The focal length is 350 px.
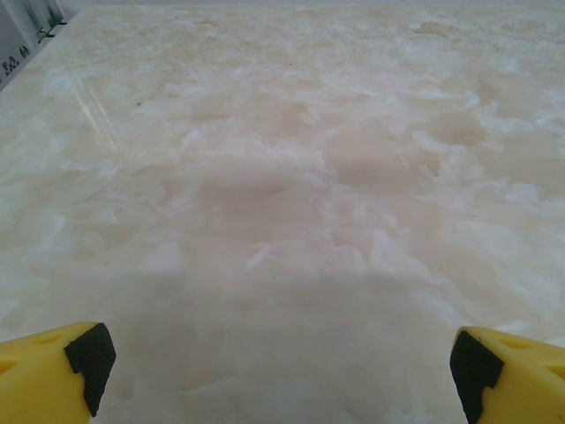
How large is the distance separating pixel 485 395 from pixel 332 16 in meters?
0.359

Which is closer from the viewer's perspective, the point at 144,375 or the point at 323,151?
the point at 144,375

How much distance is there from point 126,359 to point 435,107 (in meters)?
0.248

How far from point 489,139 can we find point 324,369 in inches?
7.27

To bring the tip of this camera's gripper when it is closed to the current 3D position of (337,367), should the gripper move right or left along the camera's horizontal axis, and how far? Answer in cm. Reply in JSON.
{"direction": "right", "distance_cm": 2.5}

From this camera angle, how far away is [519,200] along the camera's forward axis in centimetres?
19.4

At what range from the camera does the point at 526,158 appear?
21.4 cm

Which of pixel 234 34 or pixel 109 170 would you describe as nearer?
pixel 109 170

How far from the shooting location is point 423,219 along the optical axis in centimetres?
18.8

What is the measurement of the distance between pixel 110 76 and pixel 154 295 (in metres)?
0.217

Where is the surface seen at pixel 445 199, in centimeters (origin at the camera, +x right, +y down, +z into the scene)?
(9.6, -0.9, 19.7)

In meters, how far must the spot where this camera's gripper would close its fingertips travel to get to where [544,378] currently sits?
0.057

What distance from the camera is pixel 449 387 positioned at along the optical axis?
0.137 metres

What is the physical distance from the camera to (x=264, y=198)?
0.202 meters

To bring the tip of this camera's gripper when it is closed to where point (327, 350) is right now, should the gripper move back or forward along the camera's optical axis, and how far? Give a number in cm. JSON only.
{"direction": "forward", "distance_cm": 5.4}

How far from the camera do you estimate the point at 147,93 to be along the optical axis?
27.4cm

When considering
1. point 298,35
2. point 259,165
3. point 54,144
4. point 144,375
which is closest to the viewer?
point 144,375

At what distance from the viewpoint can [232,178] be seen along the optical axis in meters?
0.213

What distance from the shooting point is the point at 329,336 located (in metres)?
0.152

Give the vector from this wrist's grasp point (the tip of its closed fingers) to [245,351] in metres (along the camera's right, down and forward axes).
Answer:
(-0.014, 0.024, 0.055)

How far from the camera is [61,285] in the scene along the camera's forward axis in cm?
17.2

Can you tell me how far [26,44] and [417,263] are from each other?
45.7cm

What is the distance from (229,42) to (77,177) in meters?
0.188

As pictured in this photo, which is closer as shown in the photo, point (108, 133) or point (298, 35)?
point (108, 133)

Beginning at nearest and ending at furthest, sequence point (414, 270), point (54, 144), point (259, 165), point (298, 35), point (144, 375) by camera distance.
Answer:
point (144, 375), point (414, 270), point (259, 165), point (54, 144), point (298, 35)

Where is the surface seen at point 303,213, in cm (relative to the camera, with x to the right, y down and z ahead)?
(1.5, -0.1, 19.4)

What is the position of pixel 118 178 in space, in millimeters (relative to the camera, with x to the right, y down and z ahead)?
(-99, -23, 217)
